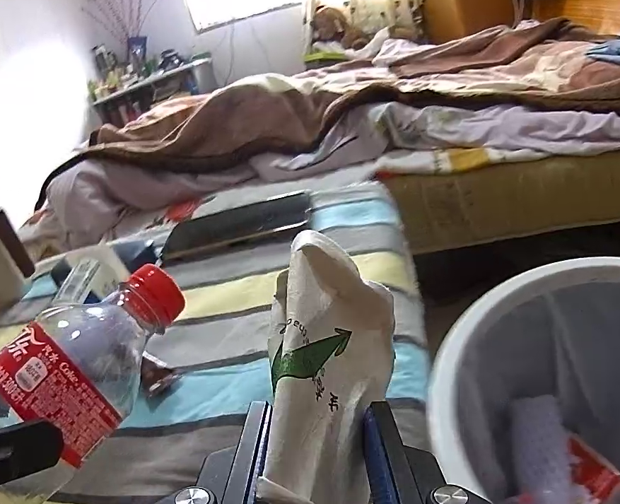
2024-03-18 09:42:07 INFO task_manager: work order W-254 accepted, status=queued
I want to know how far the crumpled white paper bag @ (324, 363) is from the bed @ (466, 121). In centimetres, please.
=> 86.5 cm
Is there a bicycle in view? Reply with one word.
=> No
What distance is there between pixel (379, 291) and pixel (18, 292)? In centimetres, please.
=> 51.1 cm
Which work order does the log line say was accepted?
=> W-254
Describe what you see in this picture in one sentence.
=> A gripper holds a crumpled whitish wrapper with a green mark in a bedroom, near a red-capped bottle, a dark flat device, a lined bin and an unmade bed.
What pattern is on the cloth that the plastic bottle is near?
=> Multicoloured stripes
